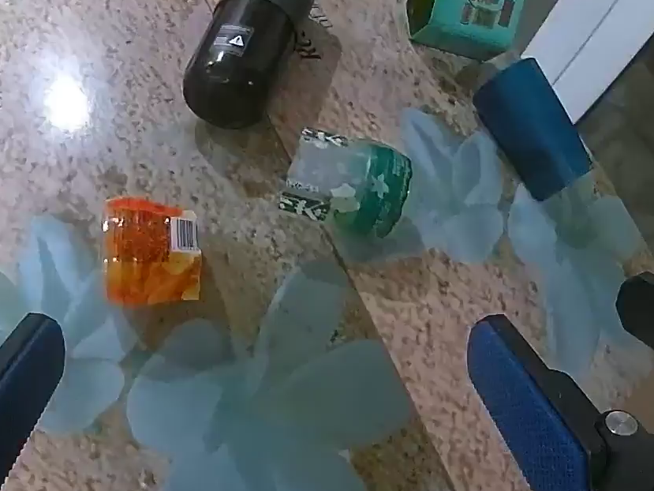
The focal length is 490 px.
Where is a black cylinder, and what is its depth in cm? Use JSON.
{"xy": [233, 74], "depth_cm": 32.9}
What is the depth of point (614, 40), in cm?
64.3
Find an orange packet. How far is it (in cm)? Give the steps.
Position in the image: (154, 260)
Endpoints: (151, 201), (153, 303)
Size in the image = √((153 − 151)² + (303 − 201)²) = 102 px
Physical size ≈ 5.9 cm
Depth = focal length × physical size ÷ size in the image = 490 × 5.9 ÷ 102 = 28.3 cm
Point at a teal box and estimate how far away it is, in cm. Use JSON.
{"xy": [465, 3], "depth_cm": 40.4}
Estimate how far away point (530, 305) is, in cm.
34.4
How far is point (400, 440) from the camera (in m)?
0.279
